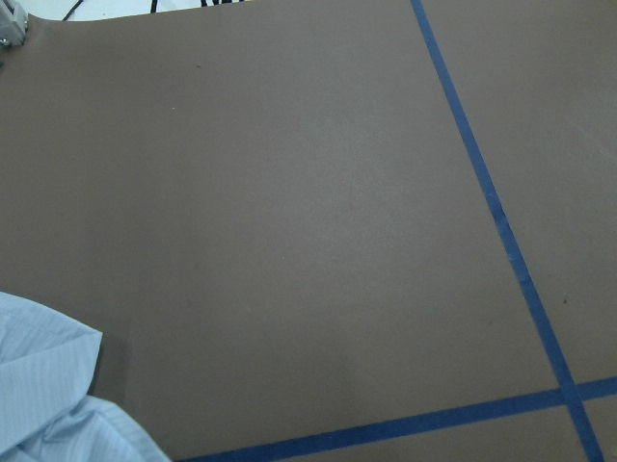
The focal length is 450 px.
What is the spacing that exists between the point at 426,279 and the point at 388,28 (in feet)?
0.827

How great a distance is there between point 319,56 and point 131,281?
25.5cm

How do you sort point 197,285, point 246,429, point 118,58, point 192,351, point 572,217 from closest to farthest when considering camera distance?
point 246,429 → point 192,351 → point 197,285 → point 572,217 → point 118,58

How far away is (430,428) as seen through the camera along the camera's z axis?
0.875 ft

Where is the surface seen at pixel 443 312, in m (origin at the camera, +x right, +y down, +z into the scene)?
(0.090, 0.056, 0.300)

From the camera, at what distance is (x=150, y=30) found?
0.425 metres

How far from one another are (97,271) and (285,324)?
0.139 m

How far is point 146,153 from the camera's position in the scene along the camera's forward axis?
36.1cm

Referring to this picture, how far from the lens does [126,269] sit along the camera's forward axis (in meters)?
0.314

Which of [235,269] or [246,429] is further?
[235,269]

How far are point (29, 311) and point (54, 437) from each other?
86 millimetres

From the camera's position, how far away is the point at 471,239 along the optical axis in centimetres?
32.4

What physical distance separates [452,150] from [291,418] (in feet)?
0.774

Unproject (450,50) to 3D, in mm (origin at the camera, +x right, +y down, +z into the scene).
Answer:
(129, -164, 408)

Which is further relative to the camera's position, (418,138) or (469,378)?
(418,138)

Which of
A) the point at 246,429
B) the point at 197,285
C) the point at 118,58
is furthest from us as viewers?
the point at 118,58

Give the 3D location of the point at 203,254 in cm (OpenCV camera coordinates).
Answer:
(-7.6, 1.8, 31.9)

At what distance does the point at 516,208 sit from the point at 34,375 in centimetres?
34.7

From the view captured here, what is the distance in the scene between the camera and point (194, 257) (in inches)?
12.51

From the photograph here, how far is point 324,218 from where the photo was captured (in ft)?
1.092

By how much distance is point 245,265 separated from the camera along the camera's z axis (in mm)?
315

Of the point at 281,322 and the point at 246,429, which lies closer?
the point at 246,429

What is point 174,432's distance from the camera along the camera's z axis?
0.872ft
